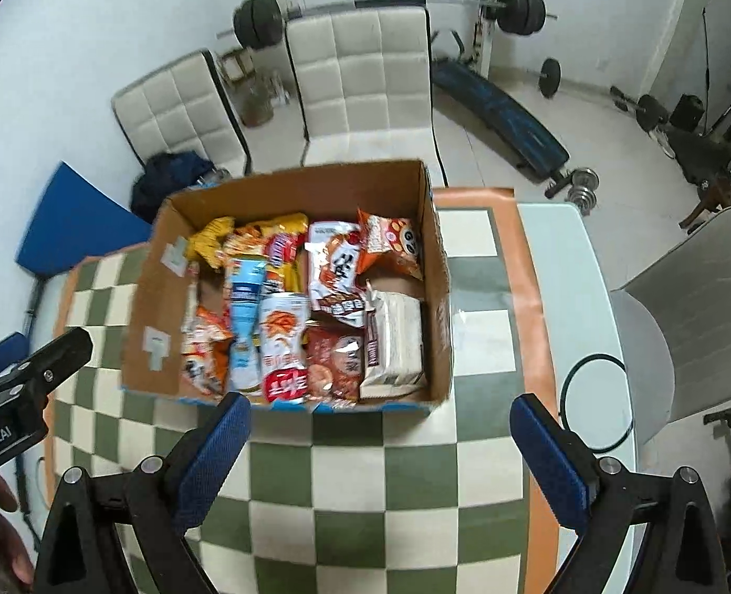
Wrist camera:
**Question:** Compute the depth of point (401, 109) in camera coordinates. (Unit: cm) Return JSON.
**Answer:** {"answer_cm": 88.0}

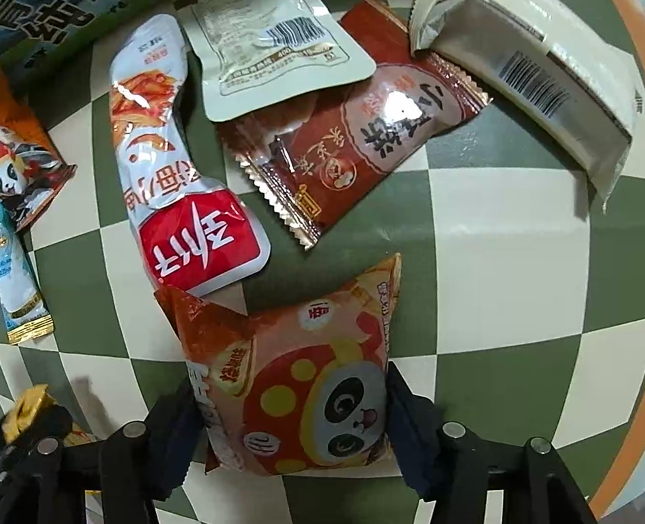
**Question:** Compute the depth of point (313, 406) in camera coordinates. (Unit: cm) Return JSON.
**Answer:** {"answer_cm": 8.8}

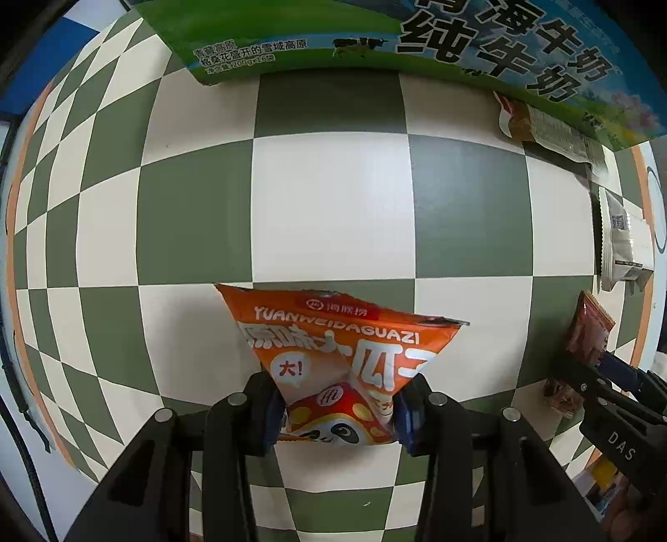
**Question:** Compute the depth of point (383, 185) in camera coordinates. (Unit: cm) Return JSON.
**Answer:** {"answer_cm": 10.0}

